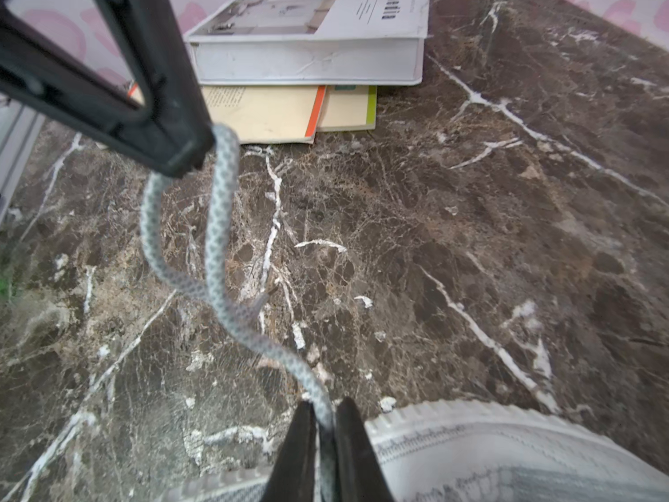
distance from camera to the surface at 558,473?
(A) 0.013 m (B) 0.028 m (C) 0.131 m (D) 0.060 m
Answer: C
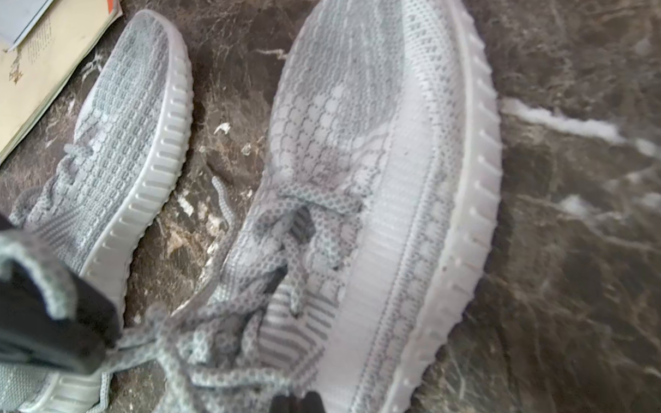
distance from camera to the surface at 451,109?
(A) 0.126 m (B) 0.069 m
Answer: A
